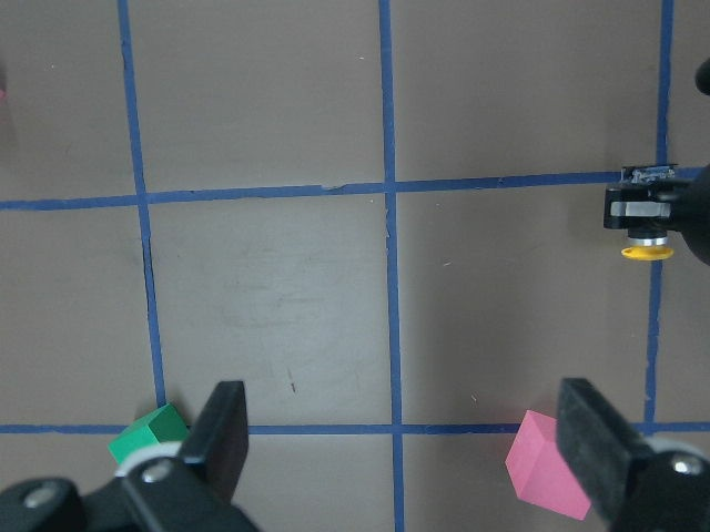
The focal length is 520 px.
**Question:** If you walked around to the far side and faced the camera, would the green cube near (163, 426) be on your right or left relative to the pink cube near (544, 479)?
**Answer:** right

**Question:** Horizontally speaking, is the pink cube near (544, 479) between the green cube near (163, 426) and the right edge of the image?
**Answer:** yes

